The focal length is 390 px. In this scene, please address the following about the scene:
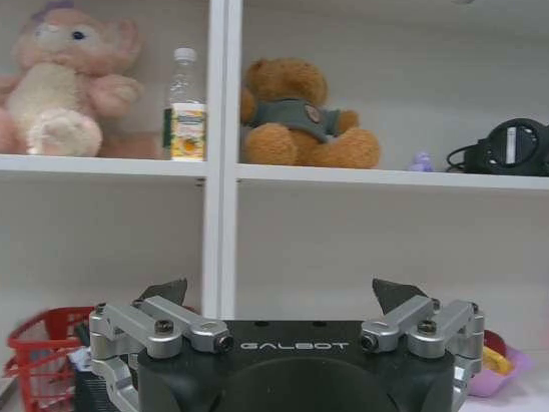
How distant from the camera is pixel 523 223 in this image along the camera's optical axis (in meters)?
0.85

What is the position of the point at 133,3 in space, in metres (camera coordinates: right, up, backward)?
(-0.251, 0.361, -0.677)

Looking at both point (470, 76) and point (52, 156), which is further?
point (470, 76)

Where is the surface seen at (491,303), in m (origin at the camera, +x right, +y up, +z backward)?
(0.452, -0.203, -0.832)

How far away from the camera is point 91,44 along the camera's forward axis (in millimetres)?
566

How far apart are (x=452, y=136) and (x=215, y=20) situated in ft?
1.85

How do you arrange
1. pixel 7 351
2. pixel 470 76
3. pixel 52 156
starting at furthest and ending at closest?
pixel 470 76 → pixel 7 351 → pixel 52 156

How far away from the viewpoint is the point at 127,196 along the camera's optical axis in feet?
2.23

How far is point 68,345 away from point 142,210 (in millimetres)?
261

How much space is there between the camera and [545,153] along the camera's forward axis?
1.965 feet

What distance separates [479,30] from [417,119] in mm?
228

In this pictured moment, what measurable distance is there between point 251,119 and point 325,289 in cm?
35.1

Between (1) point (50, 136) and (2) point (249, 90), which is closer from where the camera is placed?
(1) point (50, 136)

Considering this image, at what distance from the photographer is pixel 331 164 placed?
572 millimetres

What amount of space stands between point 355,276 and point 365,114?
1.041 ft

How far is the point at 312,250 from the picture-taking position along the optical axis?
29.55 inches

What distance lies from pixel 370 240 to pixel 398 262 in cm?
7.5

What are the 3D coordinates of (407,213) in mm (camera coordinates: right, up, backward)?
(264, -14, -790)

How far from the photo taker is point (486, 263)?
0.83 metres

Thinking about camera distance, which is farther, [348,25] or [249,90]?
[348,25]

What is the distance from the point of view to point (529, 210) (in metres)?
0.85

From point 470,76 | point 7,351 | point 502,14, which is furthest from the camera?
point 470,76

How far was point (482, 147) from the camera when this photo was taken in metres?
0.66
